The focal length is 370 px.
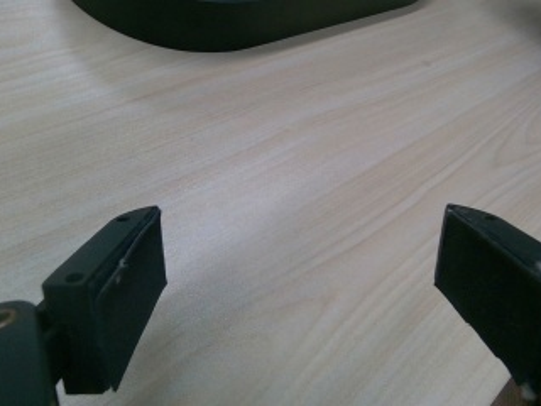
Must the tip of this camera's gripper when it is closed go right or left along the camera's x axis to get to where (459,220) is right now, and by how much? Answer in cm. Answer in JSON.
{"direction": "right", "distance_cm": 3.7}

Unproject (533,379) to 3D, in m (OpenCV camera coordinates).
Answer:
(0.048, 0.032, 0.067)

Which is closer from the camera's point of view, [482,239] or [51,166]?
[482,239]

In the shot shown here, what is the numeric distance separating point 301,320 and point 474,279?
73 mm

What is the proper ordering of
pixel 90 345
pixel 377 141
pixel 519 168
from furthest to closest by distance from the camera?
pixel 519 168 → pixel 377 141 → pixel 90 345

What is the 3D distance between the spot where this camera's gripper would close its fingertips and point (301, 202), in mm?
54

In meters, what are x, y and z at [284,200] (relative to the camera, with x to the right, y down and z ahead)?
(0.006, -0.001, 0.165)

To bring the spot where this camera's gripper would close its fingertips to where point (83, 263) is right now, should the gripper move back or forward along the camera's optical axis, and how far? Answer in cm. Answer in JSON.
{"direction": "back", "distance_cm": 4.6}

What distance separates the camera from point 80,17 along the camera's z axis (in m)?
0.181

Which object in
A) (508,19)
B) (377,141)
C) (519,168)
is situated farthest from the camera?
(508,19)

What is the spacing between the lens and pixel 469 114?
0.232 metres

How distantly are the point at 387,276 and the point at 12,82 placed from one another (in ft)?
0.599

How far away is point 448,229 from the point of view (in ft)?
0.301

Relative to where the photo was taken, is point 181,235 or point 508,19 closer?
point 181,235

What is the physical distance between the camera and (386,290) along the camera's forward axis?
0.516 feet

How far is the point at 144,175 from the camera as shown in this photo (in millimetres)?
152

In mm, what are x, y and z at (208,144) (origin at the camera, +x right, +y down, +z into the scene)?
(-28, -27, 167)

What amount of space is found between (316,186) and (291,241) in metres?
0.032

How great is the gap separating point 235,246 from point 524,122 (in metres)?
0.219

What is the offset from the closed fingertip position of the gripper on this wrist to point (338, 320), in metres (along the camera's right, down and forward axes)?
(0.019, 0.039, 0.032)

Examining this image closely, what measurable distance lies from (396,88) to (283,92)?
7.6cm

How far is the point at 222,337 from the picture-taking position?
0.429ft

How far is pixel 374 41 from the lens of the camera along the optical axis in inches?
9.47

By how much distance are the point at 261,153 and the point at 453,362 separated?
12.1 cm

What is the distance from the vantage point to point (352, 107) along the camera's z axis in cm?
20.5

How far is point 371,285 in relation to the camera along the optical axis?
0.157 metres
